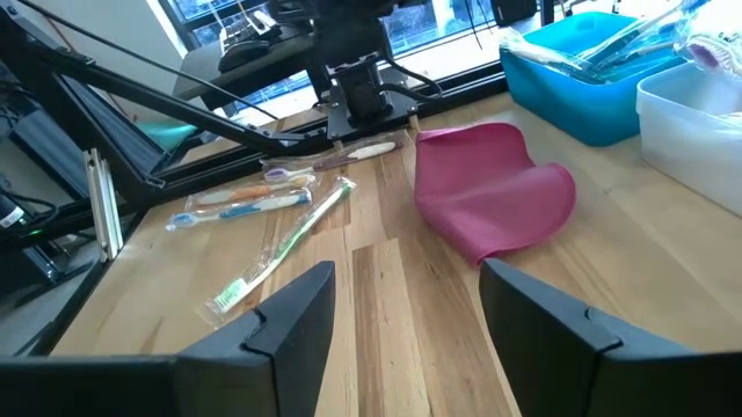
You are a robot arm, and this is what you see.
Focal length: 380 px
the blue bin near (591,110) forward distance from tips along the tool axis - 24.9 cm.
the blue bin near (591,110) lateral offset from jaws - Right: 17.9 cm.
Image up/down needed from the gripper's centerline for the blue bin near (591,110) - Up.
